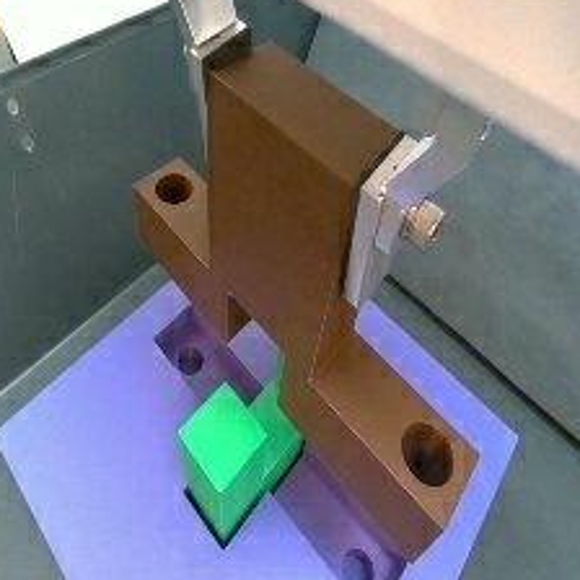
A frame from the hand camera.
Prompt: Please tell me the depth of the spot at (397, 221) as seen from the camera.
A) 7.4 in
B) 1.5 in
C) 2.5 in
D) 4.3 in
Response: D)

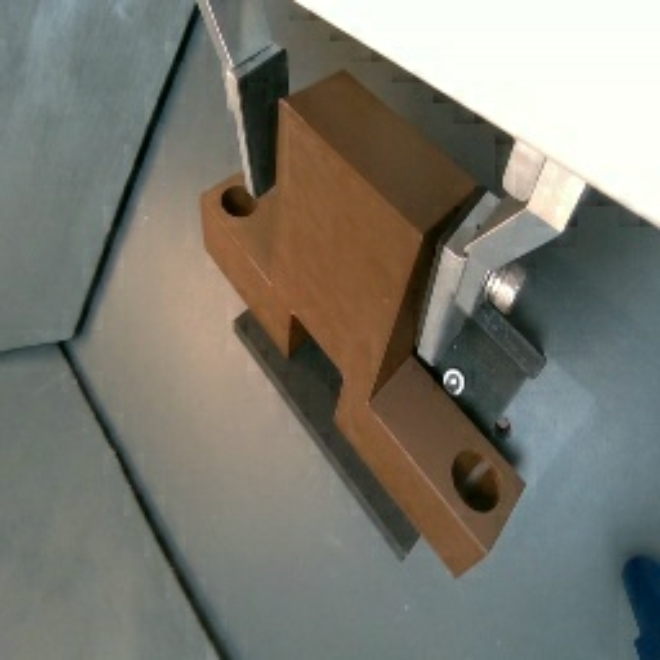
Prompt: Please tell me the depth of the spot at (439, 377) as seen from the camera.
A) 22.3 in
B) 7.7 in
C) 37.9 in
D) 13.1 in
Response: B)

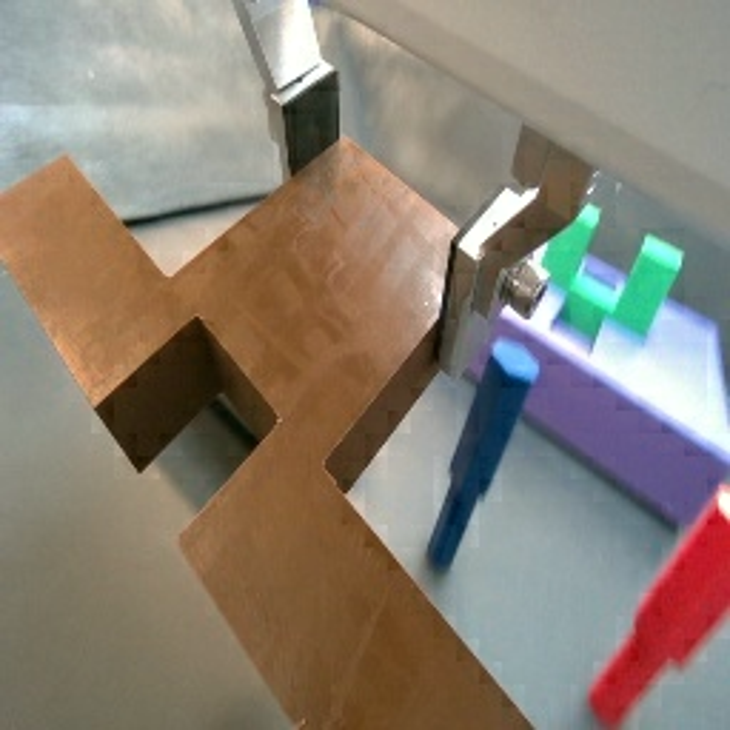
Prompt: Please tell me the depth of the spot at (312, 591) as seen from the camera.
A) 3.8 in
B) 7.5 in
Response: A)

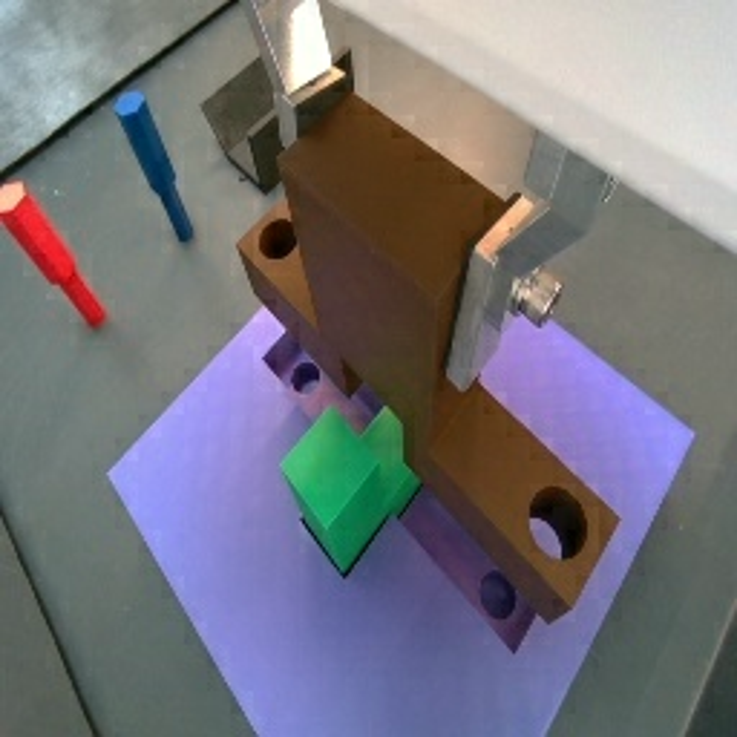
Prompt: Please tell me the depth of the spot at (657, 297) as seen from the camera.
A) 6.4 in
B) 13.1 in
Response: B)

